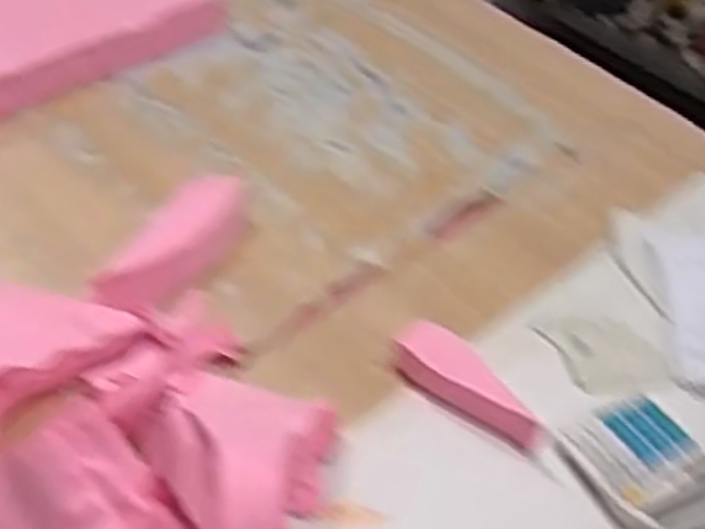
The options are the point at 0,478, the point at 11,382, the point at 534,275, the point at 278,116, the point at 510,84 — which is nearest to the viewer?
the point at 0,478

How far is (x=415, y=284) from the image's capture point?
107.7 centimetres

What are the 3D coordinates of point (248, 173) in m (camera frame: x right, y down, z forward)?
(-0.120, -0.104, 1.165)

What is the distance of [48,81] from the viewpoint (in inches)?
49.64

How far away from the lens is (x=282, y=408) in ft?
2.762

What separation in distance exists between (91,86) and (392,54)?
0.420 m

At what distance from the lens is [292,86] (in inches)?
51.80

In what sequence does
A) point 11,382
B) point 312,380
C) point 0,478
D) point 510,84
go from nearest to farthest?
point 0,478, point 11,382, point 312,380, point 510,84

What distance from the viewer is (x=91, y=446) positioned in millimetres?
775

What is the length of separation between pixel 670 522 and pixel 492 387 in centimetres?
19.4

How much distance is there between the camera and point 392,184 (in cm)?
118.2

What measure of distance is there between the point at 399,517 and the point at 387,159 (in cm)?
50.0

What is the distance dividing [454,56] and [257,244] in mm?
519

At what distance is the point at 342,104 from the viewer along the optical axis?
1308 millimetres

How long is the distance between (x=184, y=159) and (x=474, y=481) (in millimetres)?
539

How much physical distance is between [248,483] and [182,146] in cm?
57.6

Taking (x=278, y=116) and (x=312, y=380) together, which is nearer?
(x=312, y=380)

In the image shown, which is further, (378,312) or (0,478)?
(378,312)

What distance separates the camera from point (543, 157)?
1.259 metres

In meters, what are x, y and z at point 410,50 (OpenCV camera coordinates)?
(0.081, -0.300, 1.438)

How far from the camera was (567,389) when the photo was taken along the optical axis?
3.197 ft

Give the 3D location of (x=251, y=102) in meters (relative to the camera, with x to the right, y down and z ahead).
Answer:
(-0.127, -0.204, 1.282)

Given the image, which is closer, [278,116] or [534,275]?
[534,275]
